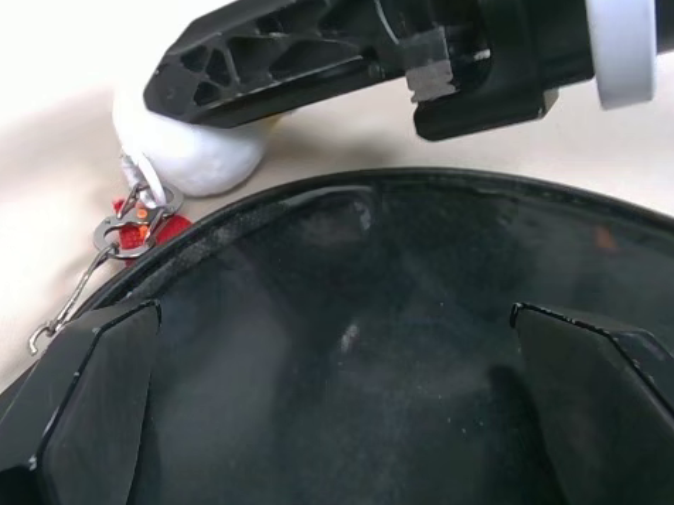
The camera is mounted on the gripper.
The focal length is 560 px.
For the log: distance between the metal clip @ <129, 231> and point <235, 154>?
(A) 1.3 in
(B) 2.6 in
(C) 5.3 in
A
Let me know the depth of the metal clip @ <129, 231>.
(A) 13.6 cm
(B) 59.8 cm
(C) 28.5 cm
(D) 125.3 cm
A
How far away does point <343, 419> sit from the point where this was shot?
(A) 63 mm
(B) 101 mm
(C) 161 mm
B
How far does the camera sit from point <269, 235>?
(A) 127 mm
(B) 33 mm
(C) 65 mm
A
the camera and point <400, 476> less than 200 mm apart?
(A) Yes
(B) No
A
